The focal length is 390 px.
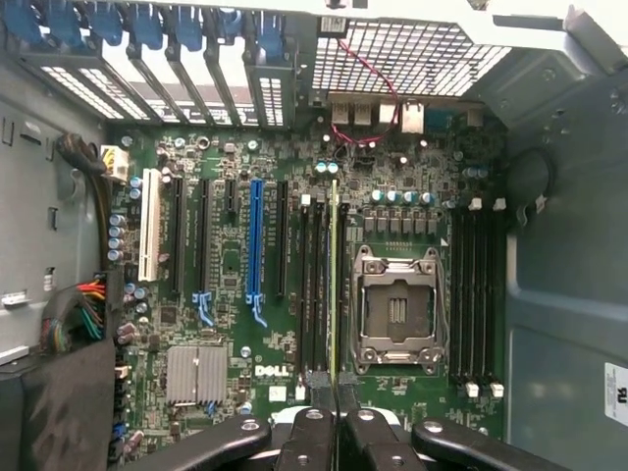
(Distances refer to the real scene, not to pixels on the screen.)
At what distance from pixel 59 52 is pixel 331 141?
19.0 centimetres

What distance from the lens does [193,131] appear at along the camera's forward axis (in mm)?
314

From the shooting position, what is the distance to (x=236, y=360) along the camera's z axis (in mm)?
308

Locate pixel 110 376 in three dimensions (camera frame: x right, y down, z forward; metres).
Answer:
(-0.144, 0.097, 0.272)

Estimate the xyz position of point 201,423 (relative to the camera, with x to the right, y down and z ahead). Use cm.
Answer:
(-8.8, 14.5, 30.4)

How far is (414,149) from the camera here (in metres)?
0.323

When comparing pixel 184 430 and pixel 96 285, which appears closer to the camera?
pixel 96 285

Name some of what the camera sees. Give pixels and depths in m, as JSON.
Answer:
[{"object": "finned silver heatsink", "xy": [197, 374], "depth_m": 0.298}]

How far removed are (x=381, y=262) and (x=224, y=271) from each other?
127 mm

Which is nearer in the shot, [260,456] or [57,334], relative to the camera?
[260,456]

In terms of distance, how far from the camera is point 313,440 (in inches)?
3.75

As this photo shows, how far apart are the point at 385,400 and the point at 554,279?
158 mm

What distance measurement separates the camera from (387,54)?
230mm

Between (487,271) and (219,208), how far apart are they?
227 mm

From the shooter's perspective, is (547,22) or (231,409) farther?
(231,409)

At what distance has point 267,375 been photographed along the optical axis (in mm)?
309

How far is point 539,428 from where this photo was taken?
27.6 centimetres

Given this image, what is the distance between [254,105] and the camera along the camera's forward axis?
0.265m
